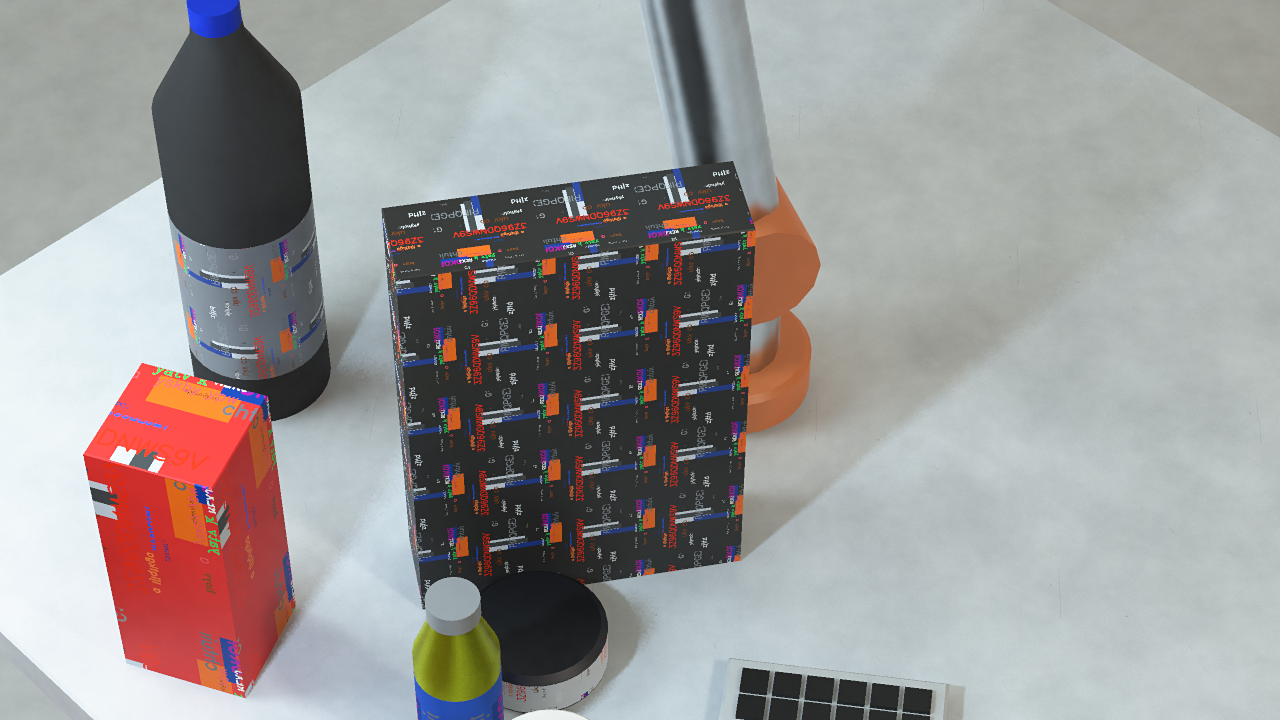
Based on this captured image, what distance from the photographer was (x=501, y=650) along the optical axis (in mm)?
1659

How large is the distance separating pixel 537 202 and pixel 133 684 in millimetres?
389

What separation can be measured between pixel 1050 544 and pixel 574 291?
1.268 feet

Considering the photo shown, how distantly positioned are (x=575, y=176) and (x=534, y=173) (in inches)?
1.13

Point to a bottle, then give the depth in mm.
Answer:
[456,657], 1550 mm

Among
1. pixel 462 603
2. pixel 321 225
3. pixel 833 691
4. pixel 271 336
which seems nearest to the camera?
pixel 462 603

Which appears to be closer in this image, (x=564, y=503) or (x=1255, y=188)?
(x=564, y=503)

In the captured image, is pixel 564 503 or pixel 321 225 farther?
pixel 321 225

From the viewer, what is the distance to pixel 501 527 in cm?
168.3

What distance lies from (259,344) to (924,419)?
424 millimetres

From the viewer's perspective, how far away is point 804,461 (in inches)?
71.13

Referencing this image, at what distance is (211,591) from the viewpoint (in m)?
1.61

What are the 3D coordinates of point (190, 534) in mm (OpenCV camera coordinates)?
(-248, 96, 1578)

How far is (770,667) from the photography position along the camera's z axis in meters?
1.68

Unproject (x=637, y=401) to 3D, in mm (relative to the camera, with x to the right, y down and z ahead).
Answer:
(-1, 24, 1626)

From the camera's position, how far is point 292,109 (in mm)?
1677

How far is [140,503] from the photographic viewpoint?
1.57 metres

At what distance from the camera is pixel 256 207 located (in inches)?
66.70
